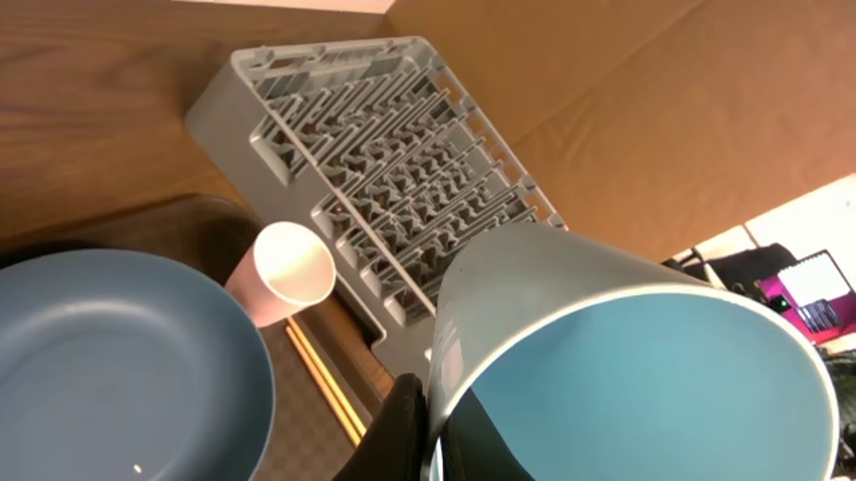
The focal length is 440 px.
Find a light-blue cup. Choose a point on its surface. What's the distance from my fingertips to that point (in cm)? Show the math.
Where the fingertips would meet: at (426, 394), depth ≈ 9.5 cm
Light-blue cup: at (629, 361), depth ≈ 13.1 cm
Forward = object depth − fingertip depth = 13.1 − 9.5 = 3.6 cm
Right of the fingertips ≈ 6.1 cm
Down from the fingertips ≈ 0.3 cm
Distance = √(forward² + right² + down²) = √(3.6² + 6.1² + 0.3²) = 7.1 cm
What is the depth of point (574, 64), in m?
0.86
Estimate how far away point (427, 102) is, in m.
0.72
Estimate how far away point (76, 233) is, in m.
0.34
